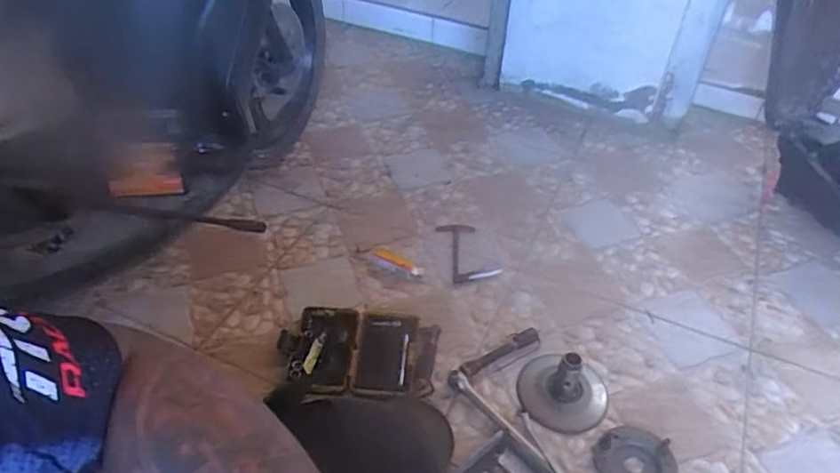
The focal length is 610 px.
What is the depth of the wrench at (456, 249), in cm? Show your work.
Edge pixels: (460, 224), (479, 280)
Physical size parallel to the image plane ≈ 11.1 cm
Size in pixels = √((479 − 460)² + (280 − 224)²) = 59 px
Depth = focal length × physical size ÷ size in pixels = 610 × 11.1 ÷ 59 = 114.8 cm
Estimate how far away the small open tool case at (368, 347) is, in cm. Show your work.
Edge pixels: (277, 348), (435, 356)
Physical size parallel to the image plane ≈ 25.0 cm
Size in pixels = √((435 − 277)² + (356 − 348)²) = 158 px
Depth = focal length × physical size ÷ size in pixels = 610 × 25.0 ÷ 158 = 96.5 cm
